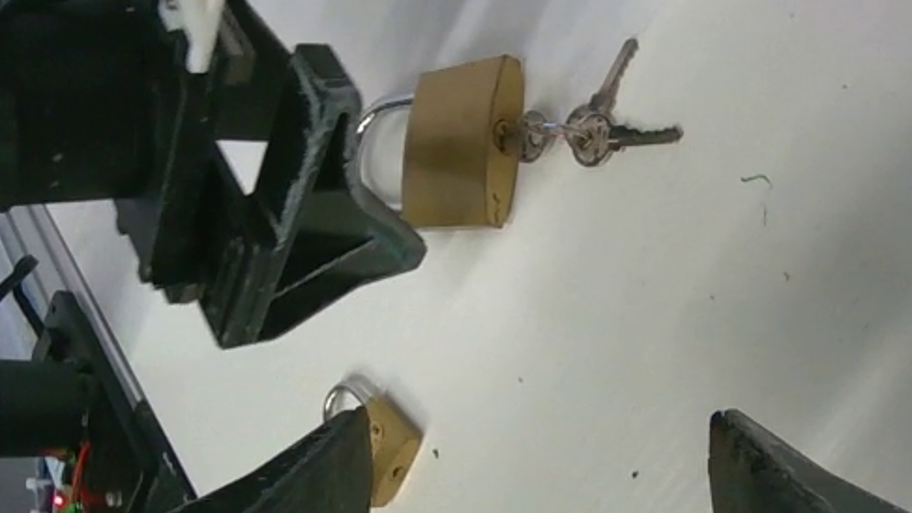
How much do the fingers need to go left or right to get in line with the brass padlock @ (394, 433)? Give it in cm.
6.2 left
Forward distance along the gripper's pointing direction, fingertips to the brass padlock @ (394, 433)? Give it in cm. Just the number.
10.1
